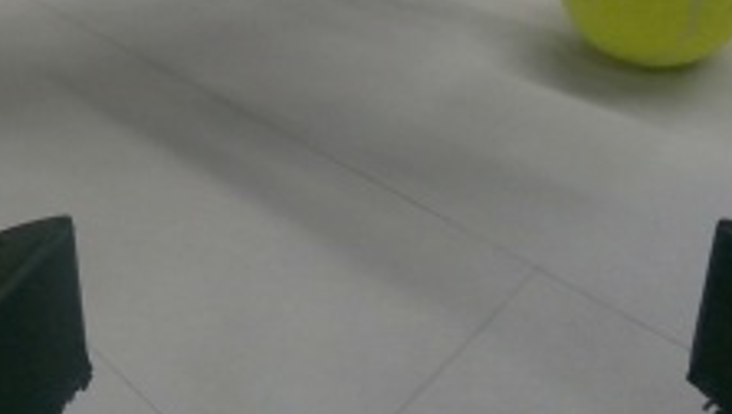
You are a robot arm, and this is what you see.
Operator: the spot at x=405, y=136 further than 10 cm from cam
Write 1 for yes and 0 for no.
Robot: 1
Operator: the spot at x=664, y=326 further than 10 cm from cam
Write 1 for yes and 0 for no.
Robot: 1
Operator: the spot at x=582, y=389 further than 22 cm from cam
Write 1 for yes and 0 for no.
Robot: 0
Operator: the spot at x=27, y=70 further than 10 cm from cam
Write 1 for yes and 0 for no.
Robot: 1
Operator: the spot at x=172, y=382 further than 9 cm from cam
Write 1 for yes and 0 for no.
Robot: 1
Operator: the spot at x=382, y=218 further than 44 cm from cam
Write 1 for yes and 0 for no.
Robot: 0
